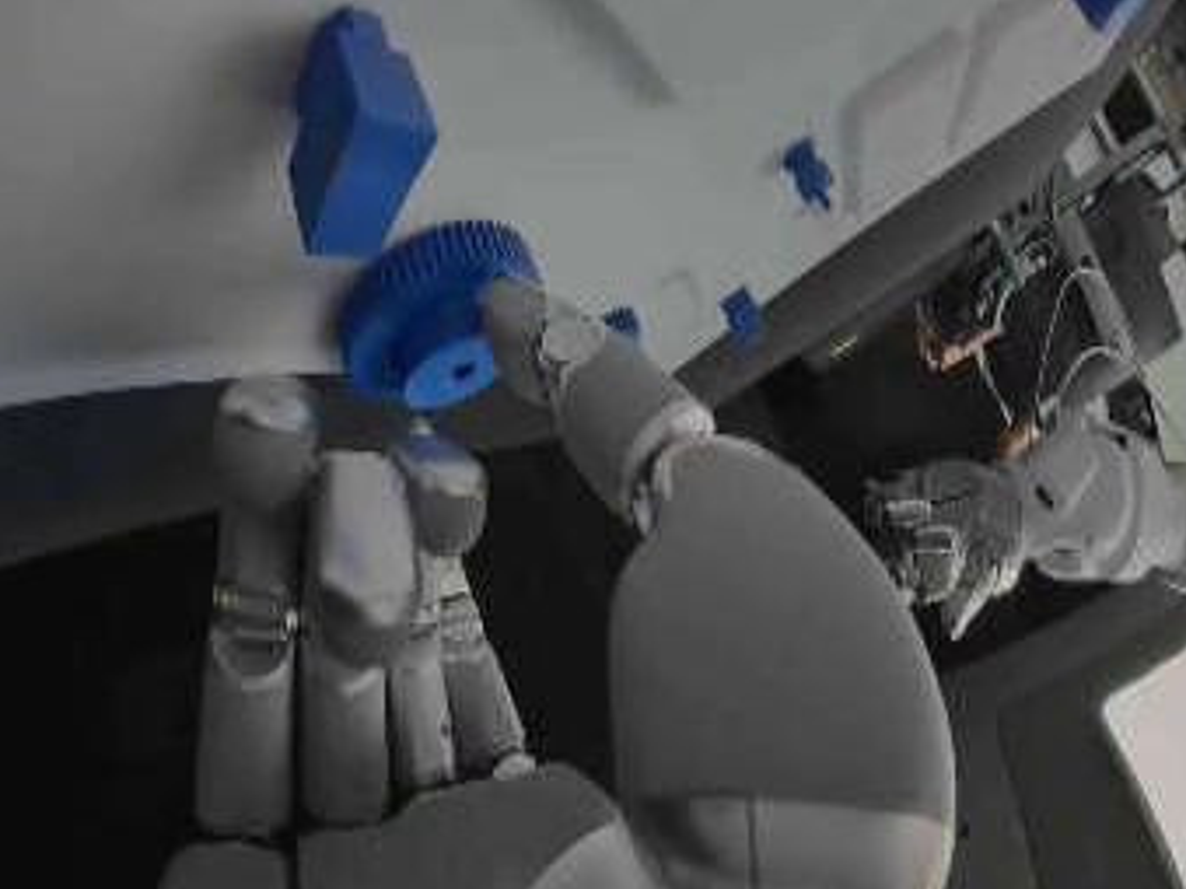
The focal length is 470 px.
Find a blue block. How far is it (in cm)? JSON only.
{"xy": [365, 124], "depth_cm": 4.8}
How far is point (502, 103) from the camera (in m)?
0.09
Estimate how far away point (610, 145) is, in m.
0.11
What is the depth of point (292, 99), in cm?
6.2
